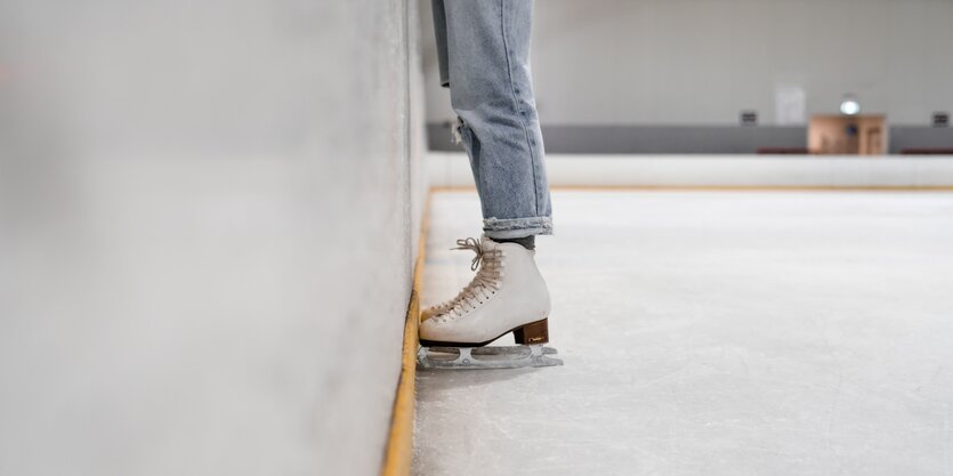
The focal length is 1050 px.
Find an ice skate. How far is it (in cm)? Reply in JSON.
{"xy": [491, 314], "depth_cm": 199.0}
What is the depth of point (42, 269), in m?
0.78
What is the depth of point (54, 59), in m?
0.78
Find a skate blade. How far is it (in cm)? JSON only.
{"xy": [486, 357], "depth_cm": 205.9}
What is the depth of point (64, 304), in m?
0.79
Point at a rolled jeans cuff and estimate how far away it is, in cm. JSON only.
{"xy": [517, 227], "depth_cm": 197.8}
